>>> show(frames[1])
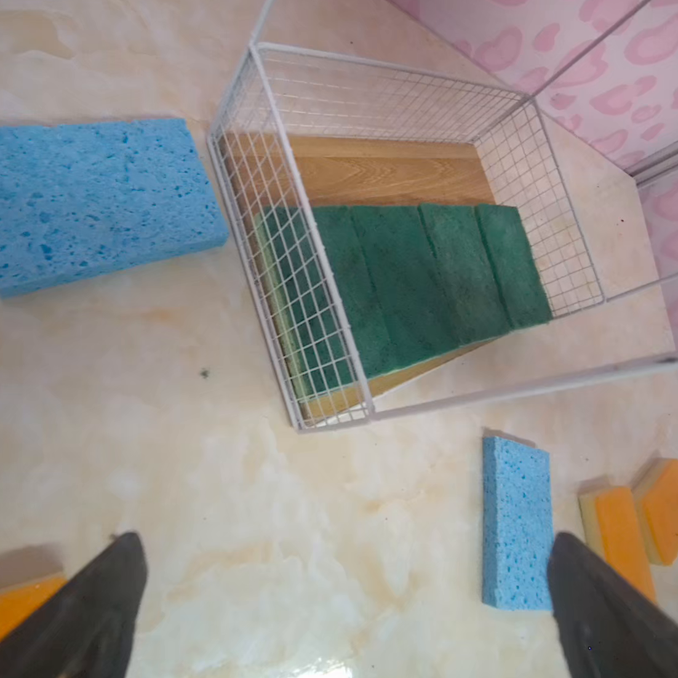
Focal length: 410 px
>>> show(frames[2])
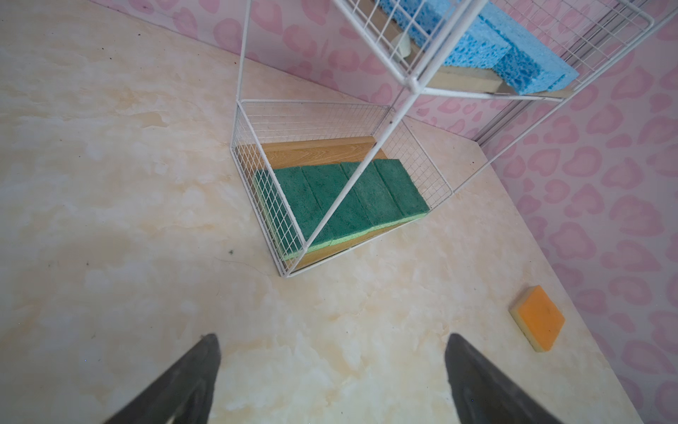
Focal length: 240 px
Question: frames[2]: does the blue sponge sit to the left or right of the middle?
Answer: right

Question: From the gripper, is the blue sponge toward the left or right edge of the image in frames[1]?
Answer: left

